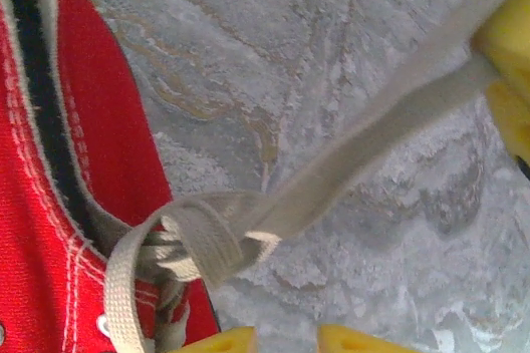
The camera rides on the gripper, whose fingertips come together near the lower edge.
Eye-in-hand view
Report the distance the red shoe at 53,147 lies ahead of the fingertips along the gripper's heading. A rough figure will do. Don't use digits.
Two centimetres
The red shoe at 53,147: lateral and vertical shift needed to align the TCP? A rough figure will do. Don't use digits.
Left six centimetres / up four centimetres
